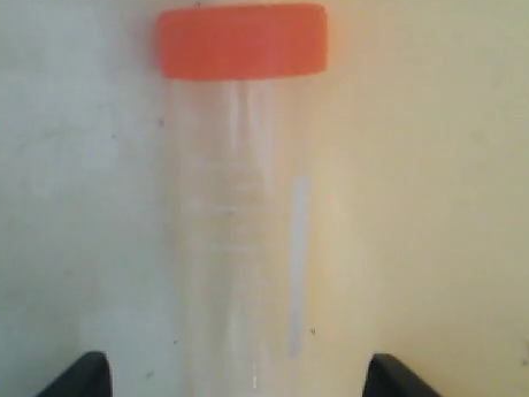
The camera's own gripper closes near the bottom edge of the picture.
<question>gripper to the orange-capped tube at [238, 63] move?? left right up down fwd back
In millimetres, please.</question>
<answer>left 1, up 67, forward 7</answer>
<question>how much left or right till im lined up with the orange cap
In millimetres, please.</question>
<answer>right 6</answer>
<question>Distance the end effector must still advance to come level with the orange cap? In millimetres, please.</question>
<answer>9</answer>
